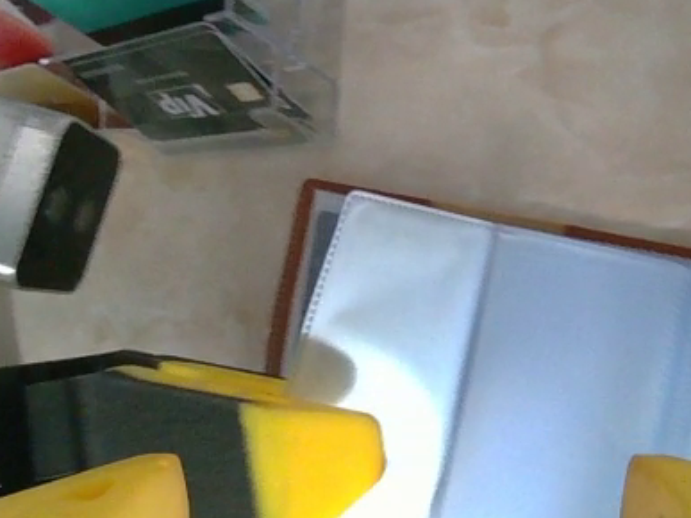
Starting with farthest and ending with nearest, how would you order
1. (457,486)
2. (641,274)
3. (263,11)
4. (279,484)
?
(263,11), (457,486), (641,274), (279,484)

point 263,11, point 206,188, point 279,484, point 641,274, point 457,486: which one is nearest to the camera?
point 279,484

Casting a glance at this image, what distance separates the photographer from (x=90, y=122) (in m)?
0.319

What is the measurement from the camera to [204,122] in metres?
0.271

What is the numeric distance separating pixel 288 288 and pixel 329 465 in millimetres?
103

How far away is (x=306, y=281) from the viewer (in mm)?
247

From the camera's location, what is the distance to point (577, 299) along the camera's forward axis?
18.0cm

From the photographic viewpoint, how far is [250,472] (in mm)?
147

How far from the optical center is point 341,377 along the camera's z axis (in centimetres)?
20.0

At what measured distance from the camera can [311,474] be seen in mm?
155

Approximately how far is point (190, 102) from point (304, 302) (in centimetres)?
8.7

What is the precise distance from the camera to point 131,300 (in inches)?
12.68

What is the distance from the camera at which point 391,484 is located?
0.199 meters

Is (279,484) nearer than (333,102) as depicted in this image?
Yes

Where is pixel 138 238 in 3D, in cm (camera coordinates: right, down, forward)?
(-9.2, -0.9, 32.2)

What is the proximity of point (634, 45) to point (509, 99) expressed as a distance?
0.129 feet

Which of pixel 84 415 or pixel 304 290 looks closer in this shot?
pixel 84 415

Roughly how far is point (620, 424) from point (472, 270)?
0.055 m

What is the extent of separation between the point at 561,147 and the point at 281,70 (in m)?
0.120

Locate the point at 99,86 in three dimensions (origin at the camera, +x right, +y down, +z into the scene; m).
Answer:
(-0.095, -0.067, 0.277)

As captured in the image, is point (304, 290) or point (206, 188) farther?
point (206, 188)

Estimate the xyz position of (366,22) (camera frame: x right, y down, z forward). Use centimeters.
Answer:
(0.8, -8.4, 24.6)

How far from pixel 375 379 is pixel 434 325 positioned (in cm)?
2.2
